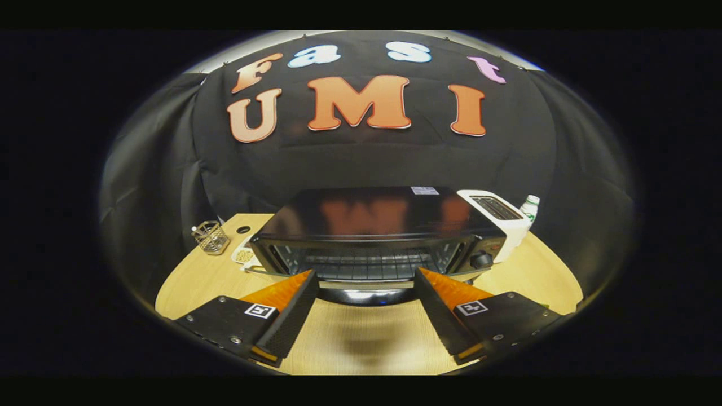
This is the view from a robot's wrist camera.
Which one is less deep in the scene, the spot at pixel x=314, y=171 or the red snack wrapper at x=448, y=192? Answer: no red snack wrapper in view
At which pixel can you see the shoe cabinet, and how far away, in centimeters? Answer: shoe cabinet not visible
